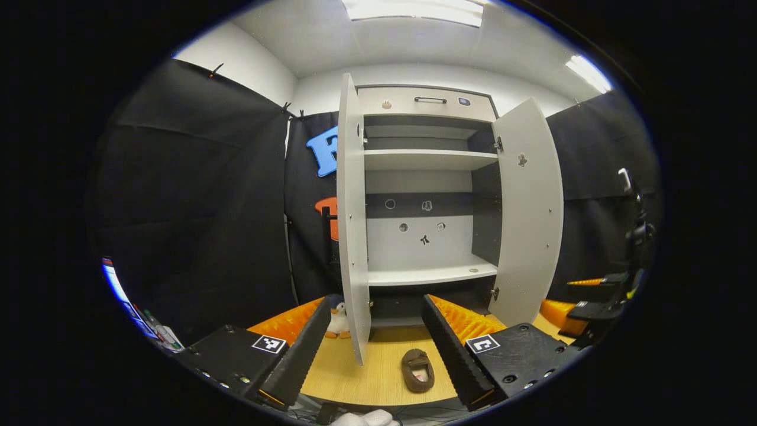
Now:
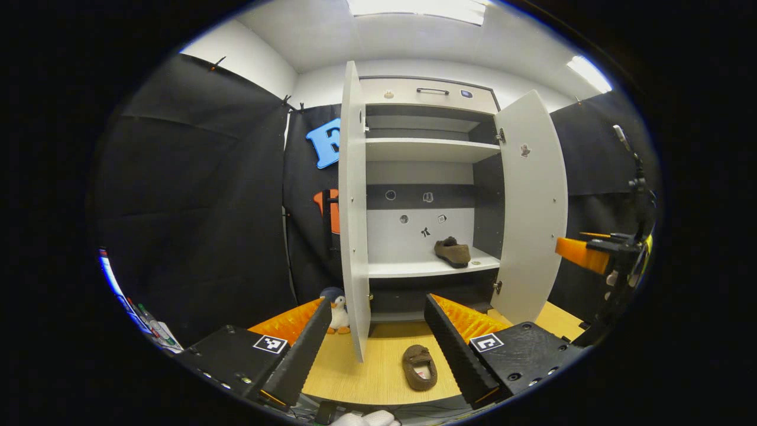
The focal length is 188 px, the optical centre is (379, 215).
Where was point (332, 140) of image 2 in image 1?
[332, 148]
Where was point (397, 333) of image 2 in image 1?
[396, 338]
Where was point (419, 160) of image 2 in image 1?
[418, 169]
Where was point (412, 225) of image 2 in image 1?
[411, 233]
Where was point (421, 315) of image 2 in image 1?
[420, 319]
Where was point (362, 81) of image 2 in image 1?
[360, 91]
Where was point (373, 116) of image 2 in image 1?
[371, 126]
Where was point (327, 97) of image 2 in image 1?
[327, 104]
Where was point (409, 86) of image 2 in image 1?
[407, 95]
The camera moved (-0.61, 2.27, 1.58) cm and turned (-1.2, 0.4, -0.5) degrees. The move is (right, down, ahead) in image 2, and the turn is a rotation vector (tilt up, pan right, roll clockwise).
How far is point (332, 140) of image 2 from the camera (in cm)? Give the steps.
Match in image 1: (332, 148)
Lens distortion: too large to triangulate
Depth ≈ 100.9 cm
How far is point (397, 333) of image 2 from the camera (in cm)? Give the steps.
Match in image 1: (396, 338)
Lens distortion: too large to triangulate
Depth ≈ 55.2 cm
